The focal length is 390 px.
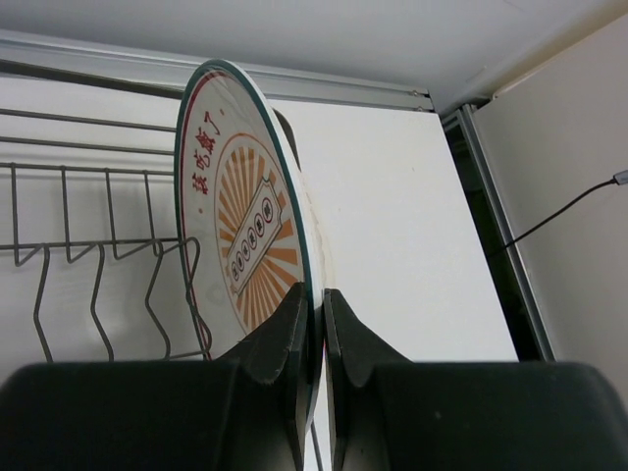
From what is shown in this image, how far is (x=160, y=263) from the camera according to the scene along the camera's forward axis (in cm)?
33.7

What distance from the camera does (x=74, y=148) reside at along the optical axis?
1.066 ft

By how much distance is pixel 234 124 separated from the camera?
0.596 ft

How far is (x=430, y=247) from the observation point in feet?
1.756

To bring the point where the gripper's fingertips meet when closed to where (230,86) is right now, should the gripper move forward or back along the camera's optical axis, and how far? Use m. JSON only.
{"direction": "forward", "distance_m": 0.021}

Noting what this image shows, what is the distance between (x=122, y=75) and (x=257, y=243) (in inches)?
11.62

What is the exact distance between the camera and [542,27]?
615 mm

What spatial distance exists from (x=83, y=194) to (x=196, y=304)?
147mm

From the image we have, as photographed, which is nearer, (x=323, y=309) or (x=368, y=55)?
(x=323, y=309)

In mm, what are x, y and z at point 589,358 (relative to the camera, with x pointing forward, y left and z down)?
(696, -489, 216)

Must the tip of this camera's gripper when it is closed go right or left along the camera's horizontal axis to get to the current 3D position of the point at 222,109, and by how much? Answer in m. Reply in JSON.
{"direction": "left", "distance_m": 0.045}

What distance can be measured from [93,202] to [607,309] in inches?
30.84

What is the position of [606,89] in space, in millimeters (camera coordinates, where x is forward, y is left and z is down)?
(625, -468, -246)

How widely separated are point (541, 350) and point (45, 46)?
2.871 ft

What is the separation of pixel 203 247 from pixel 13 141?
19.4cm

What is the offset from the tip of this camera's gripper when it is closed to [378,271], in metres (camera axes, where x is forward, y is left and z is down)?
(0.323, -0.072, 0.016)

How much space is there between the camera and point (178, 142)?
23.6cm

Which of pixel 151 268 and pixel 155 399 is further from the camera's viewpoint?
pixel 151 268

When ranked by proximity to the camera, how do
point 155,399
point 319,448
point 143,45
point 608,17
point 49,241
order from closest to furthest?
point 155,399
point 49,241
point 319,448
point 143,45
point 608,17

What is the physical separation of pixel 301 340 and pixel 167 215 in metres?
0.293

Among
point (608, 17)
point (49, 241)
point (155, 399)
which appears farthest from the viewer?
point (608, 17)

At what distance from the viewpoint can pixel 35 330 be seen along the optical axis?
278 mm

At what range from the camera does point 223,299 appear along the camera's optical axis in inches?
9.26

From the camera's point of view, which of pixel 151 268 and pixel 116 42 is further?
pixel 116 42

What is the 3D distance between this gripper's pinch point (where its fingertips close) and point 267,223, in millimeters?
45

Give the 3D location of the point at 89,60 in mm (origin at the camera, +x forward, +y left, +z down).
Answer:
(362, 220, -171)

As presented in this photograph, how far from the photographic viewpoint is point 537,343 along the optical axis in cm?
74.7
